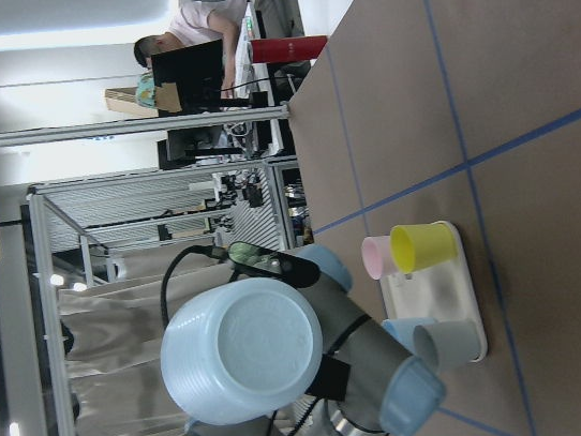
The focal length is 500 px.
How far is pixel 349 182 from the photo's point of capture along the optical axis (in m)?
1.147

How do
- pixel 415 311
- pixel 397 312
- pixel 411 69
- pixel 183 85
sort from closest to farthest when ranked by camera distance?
pixel 411 69, pixel 415 311, pixel 397 312, pixel 183 85

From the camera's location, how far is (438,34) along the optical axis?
2.392 feet

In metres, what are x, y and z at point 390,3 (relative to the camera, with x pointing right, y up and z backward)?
(0.171, 0.367, -0.847)

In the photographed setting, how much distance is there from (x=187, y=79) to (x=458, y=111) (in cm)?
173.7

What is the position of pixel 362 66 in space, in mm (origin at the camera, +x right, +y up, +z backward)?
(144, 301, -985)

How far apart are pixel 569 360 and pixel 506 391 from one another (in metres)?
0.148

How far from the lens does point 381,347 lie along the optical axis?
47.9 cm

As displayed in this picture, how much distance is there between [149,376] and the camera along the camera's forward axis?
1.847 m

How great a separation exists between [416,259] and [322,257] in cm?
22.9

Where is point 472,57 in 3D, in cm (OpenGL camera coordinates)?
(24.3, 21.6, -66.7)

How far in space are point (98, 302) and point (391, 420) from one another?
1.593 meters

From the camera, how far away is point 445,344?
721 mm

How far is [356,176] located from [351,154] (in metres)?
0.052

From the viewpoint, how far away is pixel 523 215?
0.626 metres

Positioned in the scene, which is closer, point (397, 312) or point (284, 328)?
point (284, 328)

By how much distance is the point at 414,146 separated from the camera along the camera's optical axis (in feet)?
2.774

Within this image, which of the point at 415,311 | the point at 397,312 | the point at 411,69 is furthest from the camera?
the point at 397,312

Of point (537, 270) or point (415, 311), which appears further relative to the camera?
point (415, 311)

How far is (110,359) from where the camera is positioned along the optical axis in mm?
1815

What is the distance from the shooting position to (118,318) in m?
1.844

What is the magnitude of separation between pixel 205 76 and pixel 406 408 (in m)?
2.037
